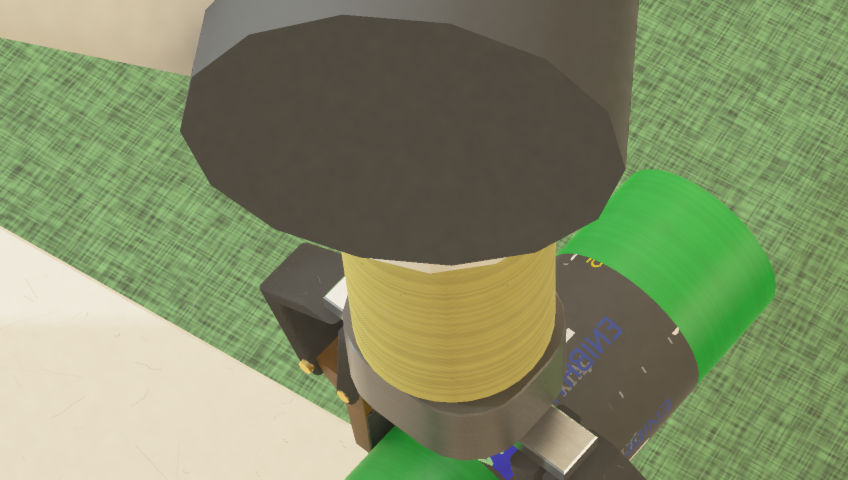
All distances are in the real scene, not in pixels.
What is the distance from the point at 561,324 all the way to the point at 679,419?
3.955 ft

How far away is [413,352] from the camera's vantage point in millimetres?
567

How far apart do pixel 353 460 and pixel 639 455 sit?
946mm

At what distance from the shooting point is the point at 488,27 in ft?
1.368

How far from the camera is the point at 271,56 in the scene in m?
0.428

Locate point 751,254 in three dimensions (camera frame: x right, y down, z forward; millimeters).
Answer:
(101, 4, 710)

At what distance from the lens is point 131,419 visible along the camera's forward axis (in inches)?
33.84

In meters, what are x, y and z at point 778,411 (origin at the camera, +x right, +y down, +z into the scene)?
(0.275, 0.133, 1.792)

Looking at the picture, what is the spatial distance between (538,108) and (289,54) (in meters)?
0.048

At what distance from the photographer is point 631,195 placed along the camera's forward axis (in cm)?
71.9

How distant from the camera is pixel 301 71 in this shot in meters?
0.431

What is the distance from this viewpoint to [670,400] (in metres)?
0.701

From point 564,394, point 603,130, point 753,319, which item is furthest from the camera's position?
point 753,319

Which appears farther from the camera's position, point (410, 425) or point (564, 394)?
point (564, 394)

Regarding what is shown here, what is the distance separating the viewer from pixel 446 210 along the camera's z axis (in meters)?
0.468

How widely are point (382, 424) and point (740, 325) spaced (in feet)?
0.383

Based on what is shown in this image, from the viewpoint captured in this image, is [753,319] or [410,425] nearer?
[410,425]

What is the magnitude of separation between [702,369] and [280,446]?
203 millimetres

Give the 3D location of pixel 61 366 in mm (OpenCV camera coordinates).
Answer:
(-137, 48, 871)

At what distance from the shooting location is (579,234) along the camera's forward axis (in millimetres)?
720

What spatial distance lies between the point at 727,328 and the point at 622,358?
0.042 metres

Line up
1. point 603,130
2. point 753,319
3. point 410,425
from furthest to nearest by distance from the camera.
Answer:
point 753,319 > point 410,425 > point 603,130
